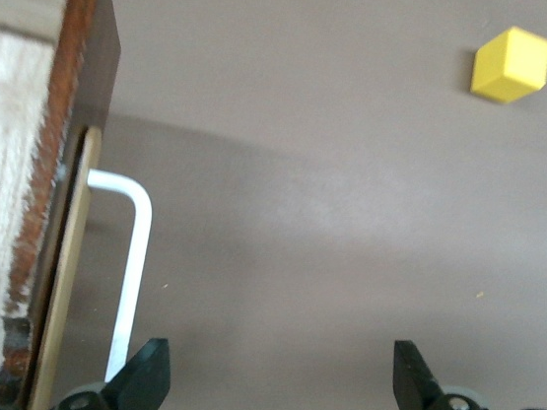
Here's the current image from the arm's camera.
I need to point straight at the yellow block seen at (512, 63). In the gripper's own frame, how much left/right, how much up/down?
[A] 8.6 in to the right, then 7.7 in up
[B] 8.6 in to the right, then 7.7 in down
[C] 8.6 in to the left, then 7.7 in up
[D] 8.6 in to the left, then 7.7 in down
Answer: [A]
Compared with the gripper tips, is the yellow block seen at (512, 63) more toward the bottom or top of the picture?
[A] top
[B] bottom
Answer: [A]
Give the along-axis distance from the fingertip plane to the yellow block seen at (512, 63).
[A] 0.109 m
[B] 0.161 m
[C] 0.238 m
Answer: [C]
